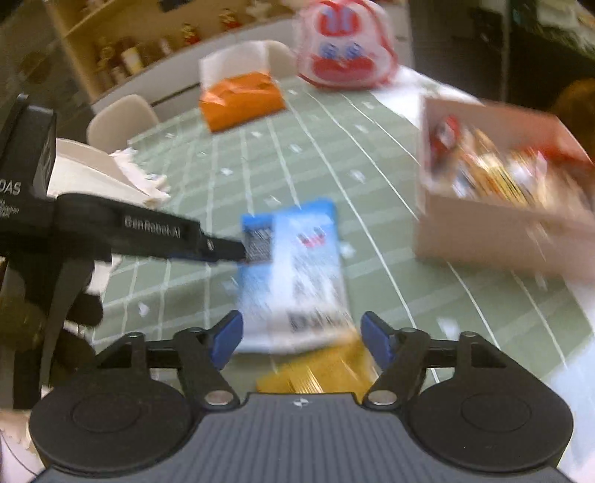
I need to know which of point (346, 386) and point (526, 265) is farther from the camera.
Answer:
Point (526, 265)
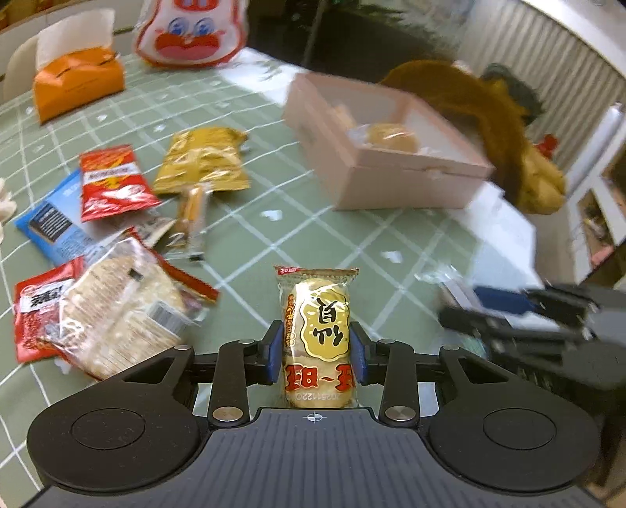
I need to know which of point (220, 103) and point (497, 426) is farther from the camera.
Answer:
Point (220, 103)
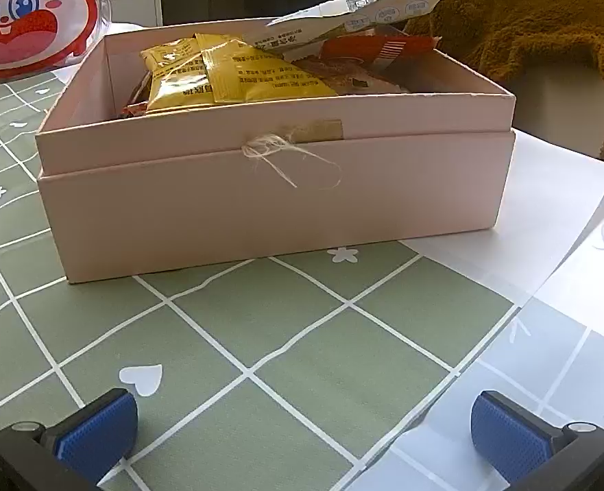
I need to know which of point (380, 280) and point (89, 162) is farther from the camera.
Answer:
Point (380, 280)
